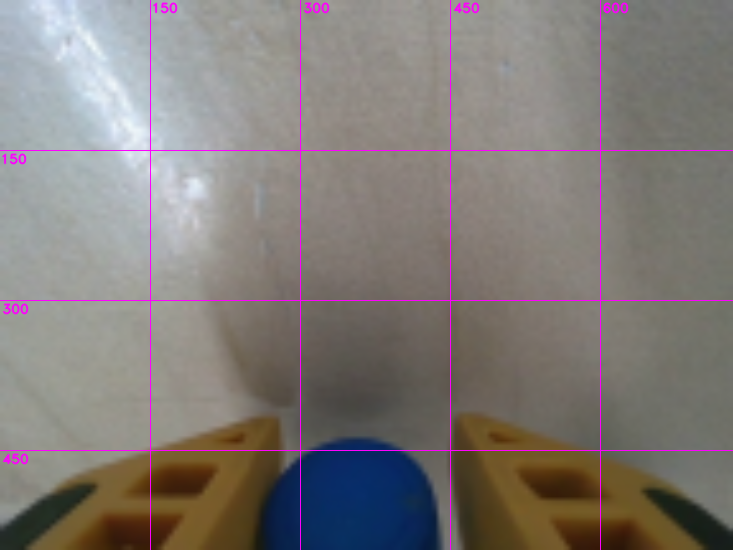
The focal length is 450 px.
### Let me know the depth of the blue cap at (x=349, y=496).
0.075 m, roughly.

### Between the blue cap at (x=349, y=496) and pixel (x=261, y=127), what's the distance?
Looks like 0.062 m.

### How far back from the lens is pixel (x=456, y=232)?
Depth: 0.079 m.

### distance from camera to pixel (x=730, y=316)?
Estimated at 0.088 m.

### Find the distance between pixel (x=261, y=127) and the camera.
Close to 0.070 m.

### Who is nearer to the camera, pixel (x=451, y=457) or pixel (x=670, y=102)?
Pixel (x=670, y=102) is in front.

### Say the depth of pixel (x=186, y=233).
It's about 0.079 m away.

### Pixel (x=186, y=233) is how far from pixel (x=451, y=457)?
Around 0.068 m, point to point.

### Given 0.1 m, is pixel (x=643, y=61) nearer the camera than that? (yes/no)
yes

